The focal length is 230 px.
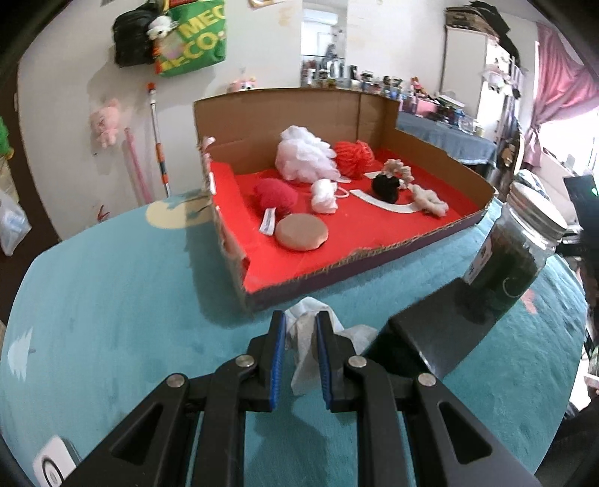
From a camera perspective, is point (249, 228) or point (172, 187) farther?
point (172, 187)

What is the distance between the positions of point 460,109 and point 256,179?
1701mm

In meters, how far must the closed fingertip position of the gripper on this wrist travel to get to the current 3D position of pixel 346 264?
0.056

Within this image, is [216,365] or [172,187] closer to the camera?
[216,365]

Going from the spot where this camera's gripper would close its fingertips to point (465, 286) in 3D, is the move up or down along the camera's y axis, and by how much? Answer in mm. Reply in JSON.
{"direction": "up", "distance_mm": 19}

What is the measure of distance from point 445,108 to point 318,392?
175.8 cm

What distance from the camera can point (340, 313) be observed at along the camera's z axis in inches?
6.94

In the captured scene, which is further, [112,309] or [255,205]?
[255,205]

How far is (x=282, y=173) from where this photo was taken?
1.024 ft

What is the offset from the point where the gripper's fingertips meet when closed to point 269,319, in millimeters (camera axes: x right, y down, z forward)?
(-23, 11, 41)

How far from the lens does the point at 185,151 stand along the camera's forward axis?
104.0cm

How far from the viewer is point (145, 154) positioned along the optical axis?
3.036 feet

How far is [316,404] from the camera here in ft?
0.414

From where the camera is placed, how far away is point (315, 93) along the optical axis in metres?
0.298

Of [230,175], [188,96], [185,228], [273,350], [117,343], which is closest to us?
[273,350]

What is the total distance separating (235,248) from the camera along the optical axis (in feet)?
0.453

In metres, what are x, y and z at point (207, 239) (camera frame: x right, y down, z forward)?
(-0.101, -0.022, 0.237)

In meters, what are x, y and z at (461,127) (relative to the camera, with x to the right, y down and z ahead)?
(1.079, -0.886, 1.060)

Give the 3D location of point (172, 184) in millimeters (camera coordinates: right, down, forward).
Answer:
(-736, -439, 1131)

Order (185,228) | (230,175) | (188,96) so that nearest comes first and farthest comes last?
(185,228) → (230,175) → (188,96)

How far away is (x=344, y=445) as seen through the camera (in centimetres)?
10.5

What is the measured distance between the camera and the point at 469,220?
0.774 feet

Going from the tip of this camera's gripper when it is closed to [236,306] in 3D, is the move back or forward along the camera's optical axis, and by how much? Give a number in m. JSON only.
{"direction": "forward", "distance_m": 0.048}

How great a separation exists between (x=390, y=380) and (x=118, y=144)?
1393 millimetres

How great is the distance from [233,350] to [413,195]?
0.990ft

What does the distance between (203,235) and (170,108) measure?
1.107 m

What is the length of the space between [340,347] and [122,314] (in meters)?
0.196
